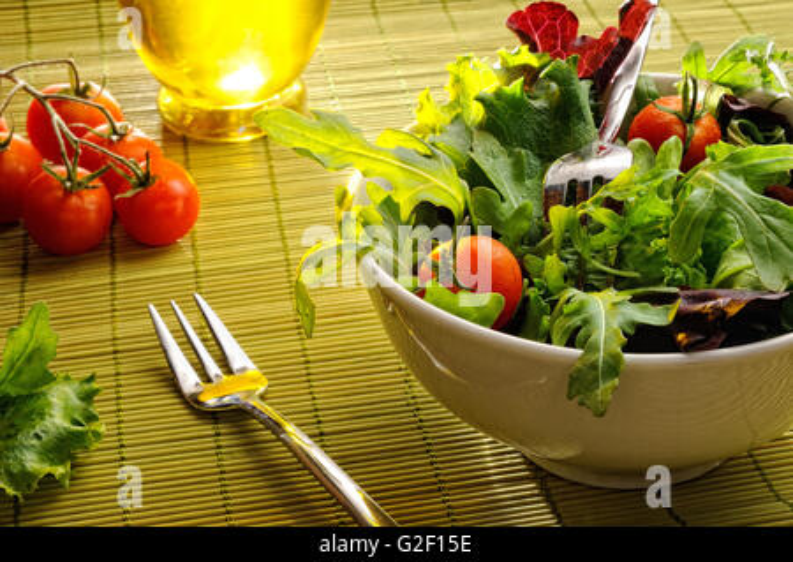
the cherry tomato at 483,272 maximum length = 3.0 cm
est. distance the fork handle at 321,465 to the arugula leaf at 370,157 = 10.4 cm
the silver fork at 252,404 observed depth = 58.4 cm
